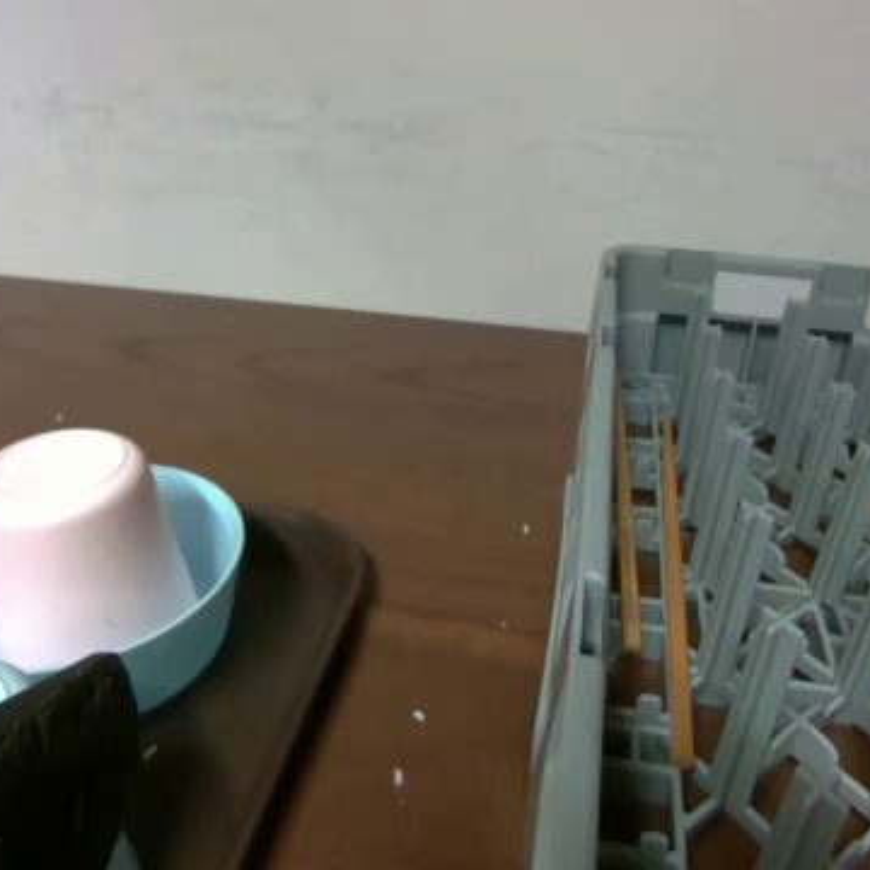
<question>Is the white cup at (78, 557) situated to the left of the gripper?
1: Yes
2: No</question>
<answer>1</answer>
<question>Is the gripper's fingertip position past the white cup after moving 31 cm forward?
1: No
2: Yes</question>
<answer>2</answer>
